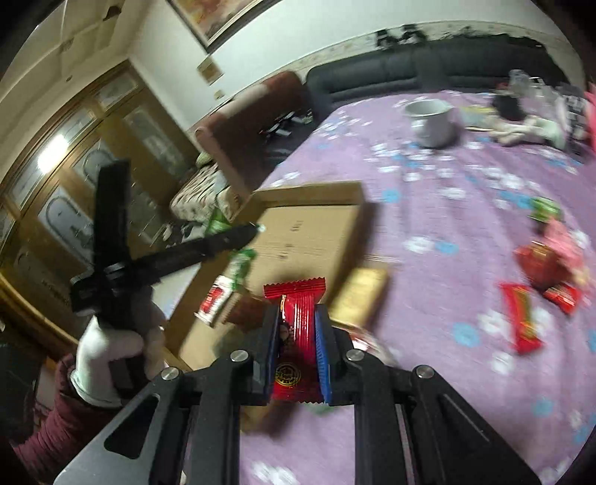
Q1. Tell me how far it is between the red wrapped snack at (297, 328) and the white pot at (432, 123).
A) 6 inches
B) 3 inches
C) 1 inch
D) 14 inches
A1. D

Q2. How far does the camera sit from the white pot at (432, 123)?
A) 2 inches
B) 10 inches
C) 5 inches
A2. B

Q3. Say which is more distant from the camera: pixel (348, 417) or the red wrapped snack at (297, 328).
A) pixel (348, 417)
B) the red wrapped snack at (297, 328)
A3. A

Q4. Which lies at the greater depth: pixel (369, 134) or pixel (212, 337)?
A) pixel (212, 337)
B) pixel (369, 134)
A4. B

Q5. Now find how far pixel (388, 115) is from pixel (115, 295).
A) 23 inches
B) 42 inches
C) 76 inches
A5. A

